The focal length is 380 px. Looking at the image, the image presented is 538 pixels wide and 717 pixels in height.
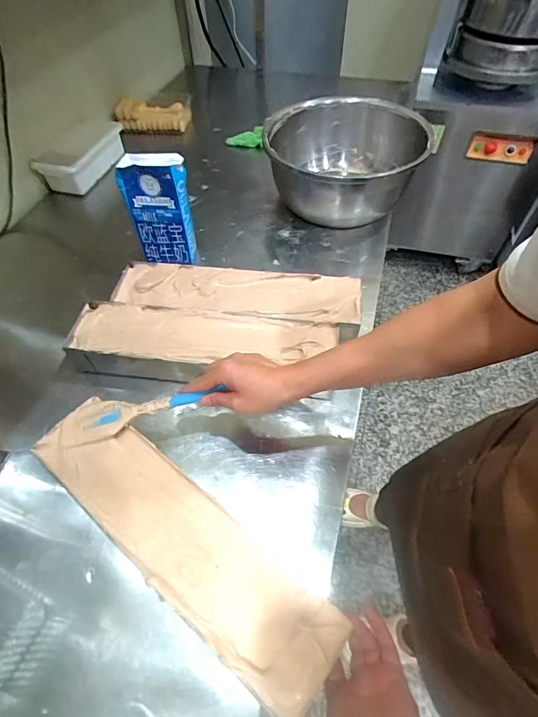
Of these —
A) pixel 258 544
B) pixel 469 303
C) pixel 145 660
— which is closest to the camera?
pixel 469 303

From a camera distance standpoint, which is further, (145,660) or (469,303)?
(145,660)

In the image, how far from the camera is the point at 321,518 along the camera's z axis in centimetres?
47.2

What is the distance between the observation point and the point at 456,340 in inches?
14.21

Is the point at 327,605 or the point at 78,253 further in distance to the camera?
the point at 78,253

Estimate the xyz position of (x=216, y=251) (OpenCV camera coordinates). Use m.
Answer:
(-0.108, -0.217, 0.772)

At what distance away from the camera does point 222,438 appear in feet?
1.756

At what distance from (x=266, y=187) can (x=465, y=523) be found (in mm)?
794

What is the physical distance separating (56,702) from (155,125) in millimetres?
1236

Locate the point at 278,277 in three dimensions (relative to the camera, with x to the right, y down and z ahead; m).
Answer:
(0.016, -0.136, 0.637)

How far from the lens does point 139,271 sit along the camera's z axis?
66.3 cm

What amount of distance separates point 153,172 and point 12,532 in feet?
1.827

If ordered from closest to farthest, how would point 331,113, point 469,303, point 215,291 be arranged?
point 469,303
point 215,291
point 331,113

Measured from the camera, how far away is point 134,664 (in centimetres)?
38.5

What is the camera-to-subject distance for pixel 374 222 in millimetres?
809

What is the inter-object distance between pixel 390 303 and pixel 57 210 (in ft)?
4.608

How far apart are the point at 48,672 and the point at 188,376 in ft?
1.207

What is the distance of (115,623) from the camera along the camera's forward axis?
411 mm

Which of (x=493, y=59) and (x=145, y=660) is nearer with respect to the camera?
(x=145, y=660)

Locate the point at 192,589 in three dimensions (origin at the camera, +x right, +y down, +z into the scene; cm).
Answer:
(-7.8, 23.3, 38.0)

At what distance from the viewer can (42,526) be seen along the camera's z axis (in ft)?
1.541

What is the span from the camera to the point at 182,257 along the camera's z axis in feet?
2.421

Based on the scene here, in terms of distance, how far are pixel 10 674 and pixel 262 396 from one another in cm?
38.4
